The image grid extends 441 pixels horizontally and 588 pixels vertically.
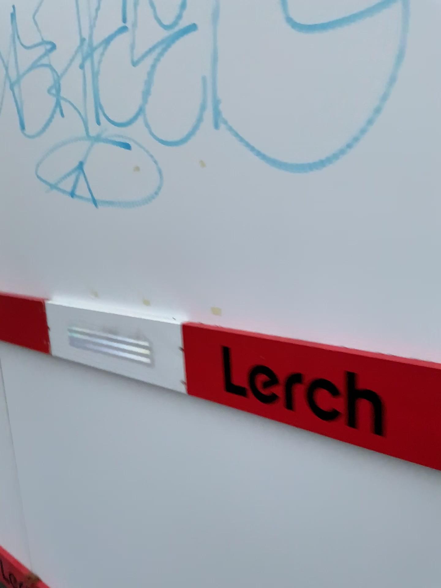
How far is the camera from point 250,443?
0.90 metres

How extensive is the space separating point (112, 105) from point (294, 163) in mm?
445

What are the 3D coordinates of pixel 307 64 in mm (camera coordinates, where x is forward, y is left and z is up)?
(691, -124, 314)

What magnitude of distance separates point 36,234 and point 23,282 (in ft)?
0.56

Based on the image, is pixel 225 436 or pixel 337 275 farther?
pixel 225 436

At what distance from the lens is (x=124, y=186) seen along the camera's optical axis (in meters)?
1.00

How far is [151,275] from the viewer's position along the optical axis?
100 cm

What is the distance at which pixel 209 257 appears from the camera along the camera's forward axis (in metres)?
0.88

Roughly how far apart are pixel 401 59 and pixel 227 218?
355mm

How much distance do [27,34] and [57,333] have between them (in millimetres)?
710

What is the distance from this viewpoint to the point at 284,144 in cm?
74

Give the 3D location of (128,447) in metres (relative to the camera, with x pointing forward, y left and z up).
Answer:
(1.17, 0.22, -0.38)

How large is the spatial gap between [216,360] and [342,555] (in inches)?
15.1

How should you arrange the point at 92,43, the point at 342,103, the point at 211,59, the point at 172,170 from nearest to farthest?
the point at 342,103 < the point at 211,59 < the point at 172,170 < the point at 92,43

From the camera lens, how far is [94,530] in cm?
134

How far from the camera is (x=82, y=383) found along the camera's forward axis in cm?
125

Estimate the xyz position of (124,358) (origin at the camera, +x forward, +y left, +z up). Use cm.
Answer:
(108, 21, -15)

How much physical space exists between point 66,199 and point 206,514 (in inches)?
30.2

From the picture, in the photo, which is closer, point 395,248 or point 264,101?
point 395,248

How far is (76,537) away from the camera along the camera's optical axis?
142 centimetres

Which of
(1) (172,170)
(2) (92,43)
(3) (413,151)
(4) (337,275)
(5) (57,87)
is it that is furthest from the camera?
(5) (57,87)

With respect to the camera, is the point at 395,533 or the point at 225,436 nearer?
the point at 395,533

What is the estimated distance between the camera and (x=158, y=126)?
91cm
